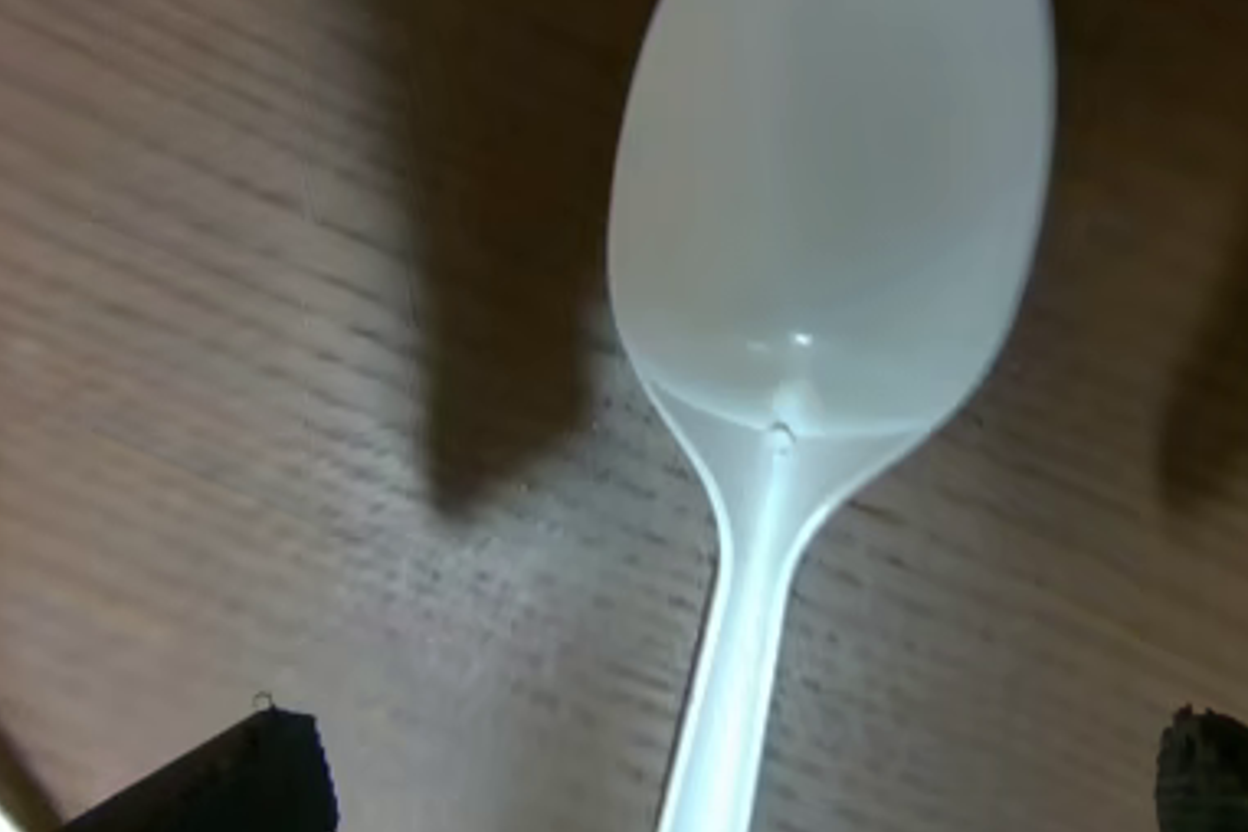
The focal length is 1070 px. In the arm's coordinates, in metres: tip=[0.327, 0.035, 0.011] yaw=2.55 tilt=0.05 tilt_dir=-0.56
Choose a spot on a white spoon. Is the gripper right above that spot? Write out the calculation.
White spoon: pixel (817, 165)
Spot straight below the gripper: (729, 606)
Gap right in the picture ~ 0.008 m
Gap up in the picture ~ 0.050 m
Picture right, in the arm's axes = (cos(yaw), sin(yaw)) = (cos(2.55), sin(2.55)) = (-0.830, 0.558)
Picture up, in the arm's axes = (-sin(yaw), cos(yaw)) = (-0.558, -0.830)
Move = gap right * picture right + gap up * picture up = 0.008 * (-0.830, 0.558) + 0.050 * (-0.558, -0.830) = (-0.035, -0.037) m
Target = tip + move = (0.327, 0.035) + (-0.035, -0.037) = (0.292, -0.002) m
Distance to move = sqrt((-0.035)**2 + (-0.037)**2) = 0.051 m
Lined up (within 0.02 m)? 0.051 >= 0.02, so no
